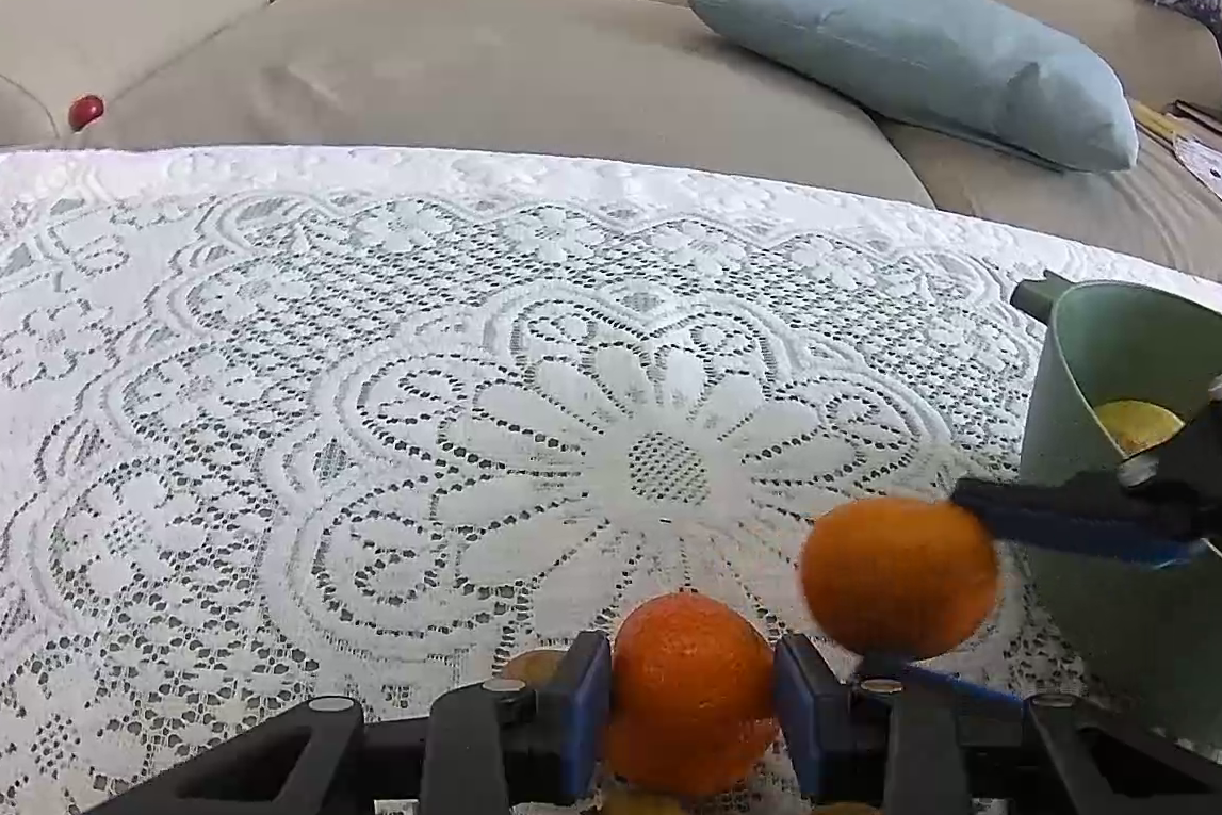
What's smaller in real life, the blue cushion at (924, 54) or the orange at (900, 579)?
the orange

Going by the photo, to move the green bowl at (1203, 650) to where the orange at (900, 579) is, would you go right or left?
left

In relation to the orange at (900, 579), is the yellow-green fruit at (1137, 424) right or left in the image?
right

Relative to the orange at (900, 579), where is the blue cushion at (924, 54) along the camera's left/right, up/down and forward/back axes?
16.5 centimetres to the right, 40.1 centimetres up, 48.5 centimetres forward

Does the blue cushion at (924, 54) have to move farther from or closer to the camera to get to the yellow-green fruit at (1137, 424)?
closer

